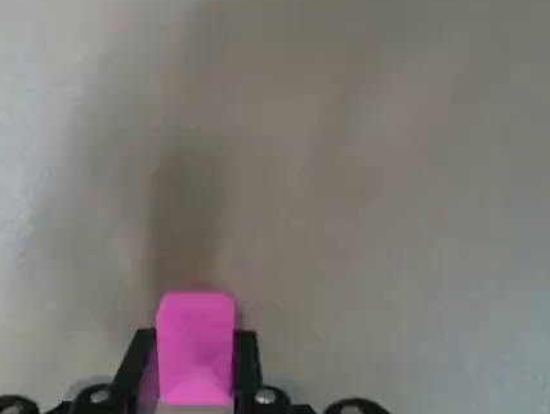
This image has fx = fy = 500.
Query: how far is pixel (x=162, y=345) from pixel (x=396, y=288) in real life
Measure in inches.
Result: 2.9 inches or so.
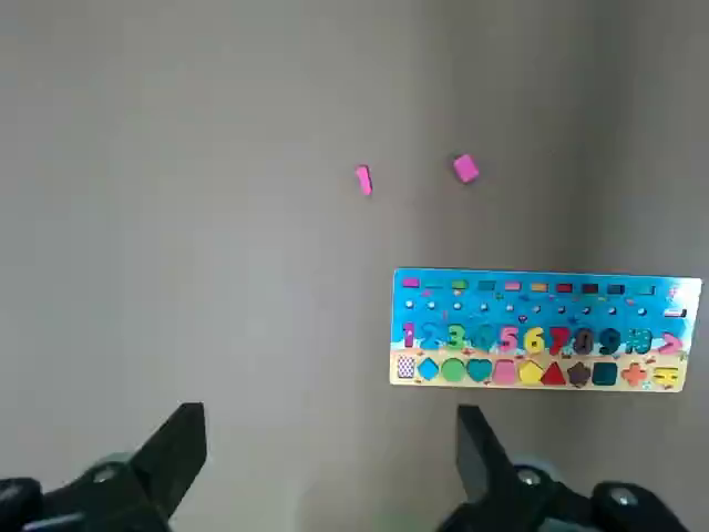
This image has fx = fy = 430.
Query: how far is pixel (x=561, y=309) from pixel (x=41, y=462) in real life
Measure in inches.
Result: 33.4 inches or so.
